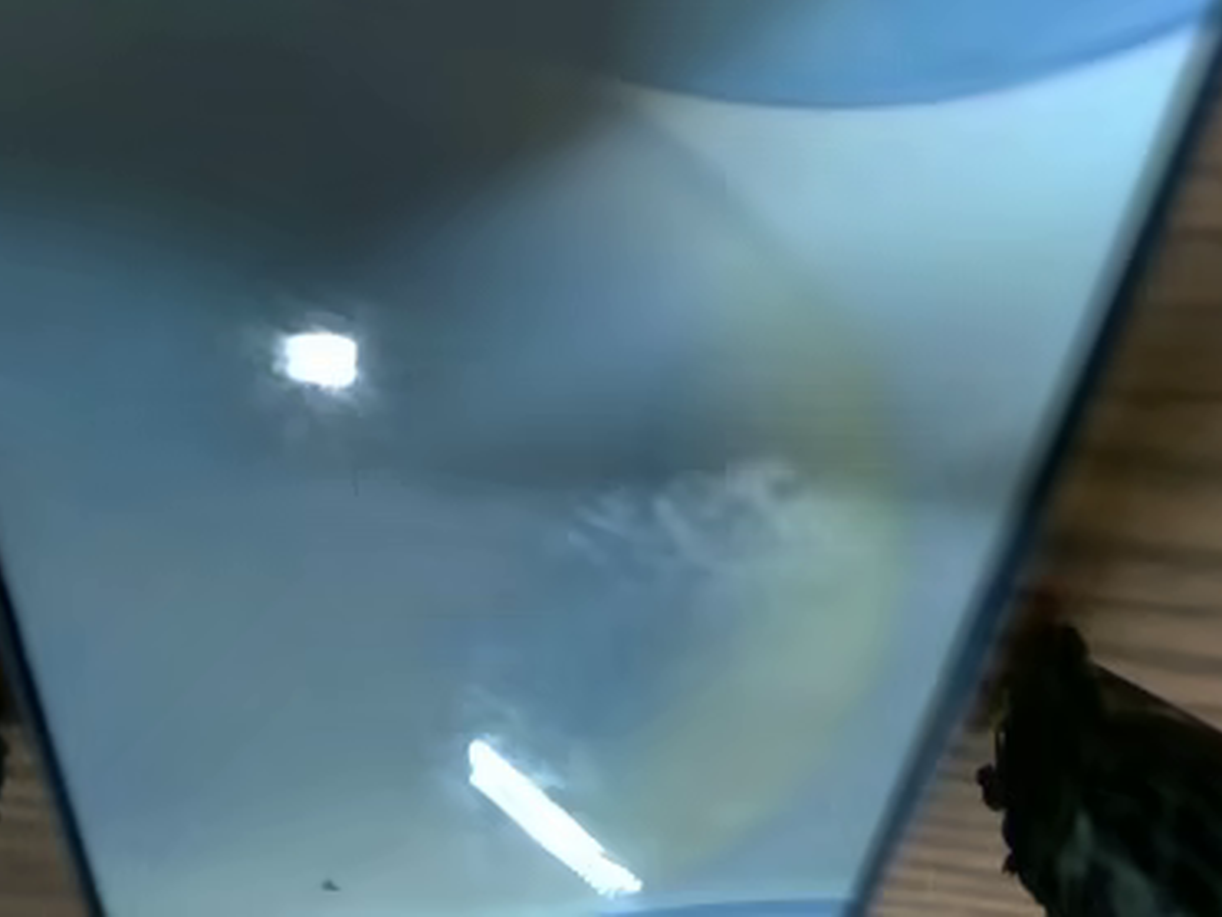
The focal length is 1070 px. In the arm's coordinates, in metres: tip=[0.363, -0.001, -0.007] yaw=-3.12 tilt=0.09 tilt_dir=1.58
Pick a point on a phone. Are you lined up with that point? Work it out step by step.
Phone: pixel (520, 113)
Where the gripper would land: (508, 705)
Offset right in the image ≈ 0.001 m
Offset up in the image ≈ 0.056 m
Image right, in the arm's axes = (cos(yaw), sin(yaw)) = (cos(-3.12), sin(-3.12)) = (-1.000, -0.022)
Image up, in the arm's axes = (-sin(yaw), cos(yaw)) = (0.022, -1.000)
Move = offset right × image right + offset up × image up = 0.001 × (-1.000, -0.022) + 0.056 × (0.022, -1.000) = (0.000, -0.056) m
Target = tip + move = (0.363, -0.001) + (0.000, -0.056) = (0.363, -0.057) m
Distance to move = √(0.000² + (-0.056)²) = 0.056 m
Lined up (within 0.02 m)? 0.056 ≥ 0.02, so no
